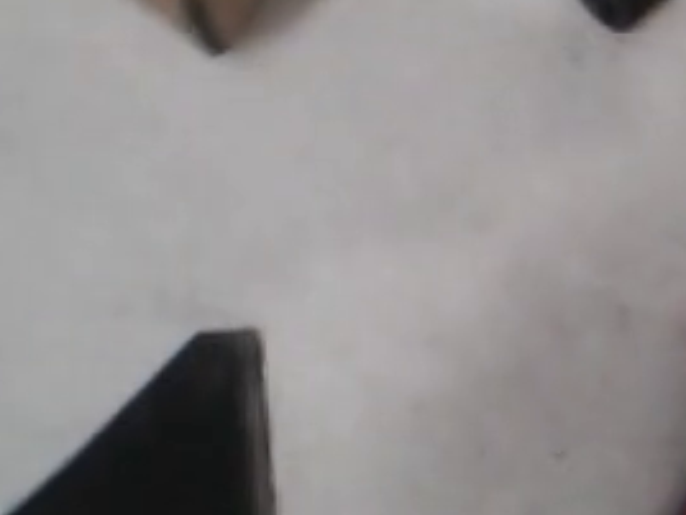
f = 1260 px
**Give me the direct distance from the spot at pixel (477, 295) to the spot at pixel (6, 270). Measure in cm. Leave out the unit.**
8.9

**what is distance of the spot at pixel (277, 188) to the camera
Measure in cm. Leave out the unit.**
24.9

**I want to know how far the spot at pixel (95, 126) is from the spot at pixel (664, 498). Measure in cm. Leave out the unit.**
12.9

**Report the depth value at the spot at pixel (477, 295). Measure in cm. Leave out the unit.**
24.7

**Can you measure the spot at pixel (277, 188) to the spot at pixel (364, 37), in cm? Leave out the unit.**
3.5

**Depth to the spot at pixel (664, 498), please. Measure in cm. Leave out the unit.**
24.3

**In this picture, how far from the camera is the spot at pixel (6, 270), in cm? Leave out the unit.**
25.0

